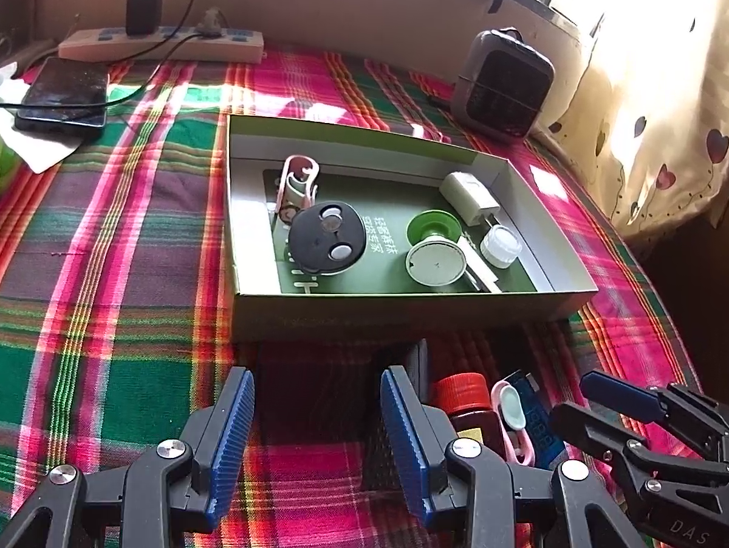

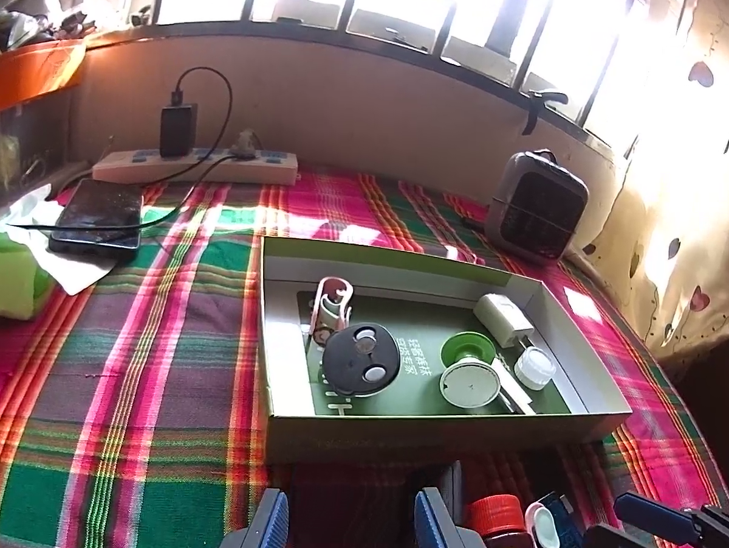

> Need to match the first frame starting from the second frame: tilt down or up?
Down.
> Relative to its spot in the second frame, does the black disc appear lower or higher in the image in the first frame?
Higher.
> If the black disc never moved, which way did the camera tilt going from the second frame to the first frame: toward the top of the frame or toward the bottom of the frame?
Toward the bottom of the frame.
